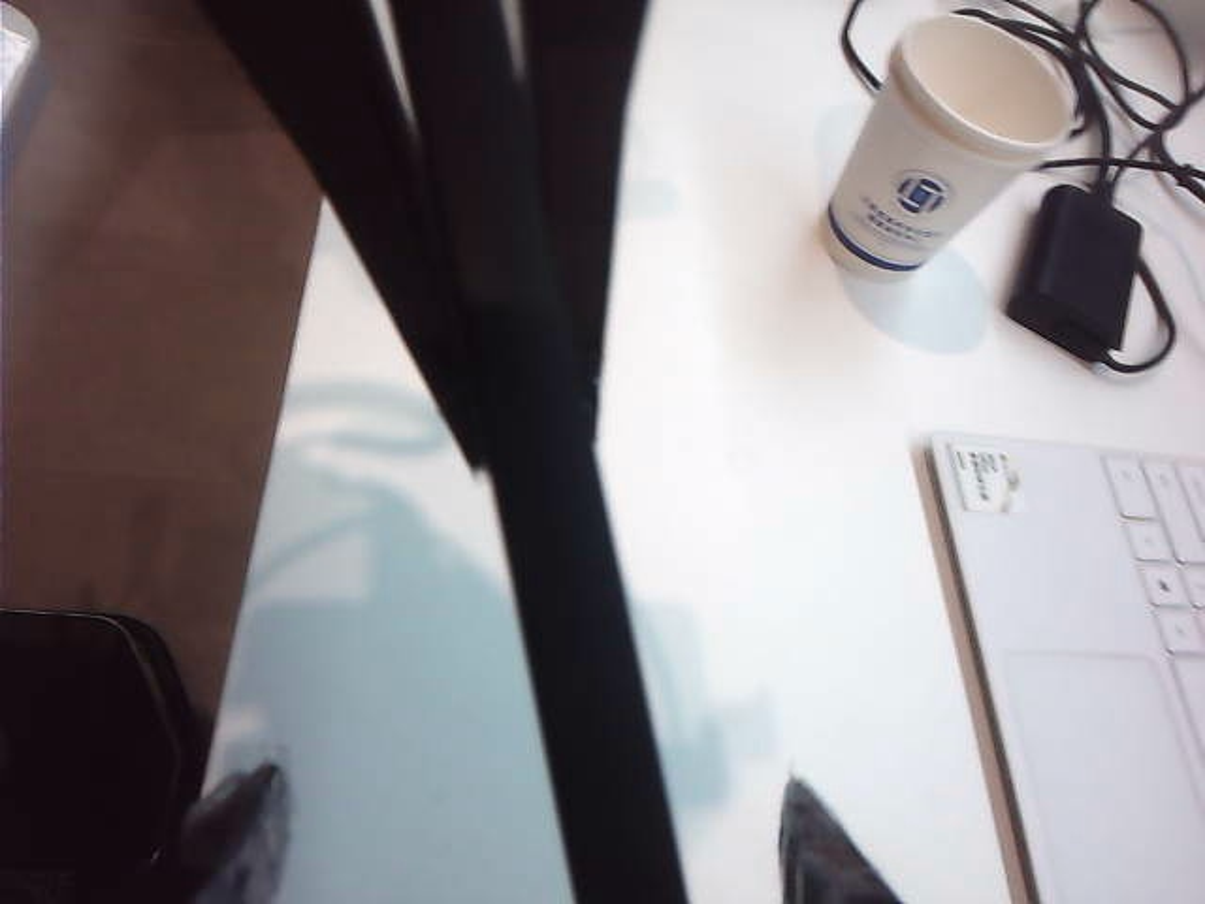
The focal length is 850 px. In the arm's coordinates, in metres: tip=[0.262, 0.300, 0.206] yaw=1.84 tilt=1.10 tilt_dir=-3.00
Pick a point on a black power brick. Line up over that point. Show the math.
Black power brick: pixel (1074, 287)
Spot straight below the gripper: (533, 782)
Error right in the picture ≈ 0.260 m
Error up in the picture ≈ 0.259 m
Picture right, in the arm's axes = (cos(yaw), sin(yaw)) = (cos(1.84), sin(1.84)) = (-0.266, 0.964)
Picture up, in the arm's axes = (-sin(yaw), cos(yaw)) = (-0.964, -0.266)
Move = error right * picture right + error up * picture up = 0.260 * (-0.266, 0.964) + 0.259 * (-0.964, -0.266) = (-0.319, 0.182) m
Goal = tip + move = (0.262, 0.300) + (-0.319, 0.182) = (-0.057, 0.482) m
Distance to move = sqrt((-0.319)^2 + 0.182^2) = 0.367 m
Lined up before the move (within 0.02 m)? 0.367 >= 0.02, so no
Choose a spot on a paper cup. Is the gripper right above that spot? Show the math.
Paper cup: pixel (914, 164)
Spot straight below the gripper: (533, 782)
Error right in the picture ≈ 0.150 m
Error up in the picture ≈ 0.257 m
Picture right, in the arm's axes = (cos(yaw), sin(yaw)) = (cos(1.84), sin(1.84)) = (-0.266, 0.964)
Picture up, in the arm's axes = (-sin(yaw), cos(yaw)) = (-0.964, -0.266)
Move = error right * picture right + error up * picture up = 0.150 * (-0.266, 0.964) + 0.257 * (-0.964, -0.266) = (-0.288, 0.076) m
Goal = tip + move = (0.262, 0.300) + (-0.288, 0.076) = (-0.026, 0.376) m
Distance to move = sqrt((-0.288)^2 + 0.076^2) = 0.298 m
Lined up (within 0.02 m)? 0.298 >= 0.02, so no
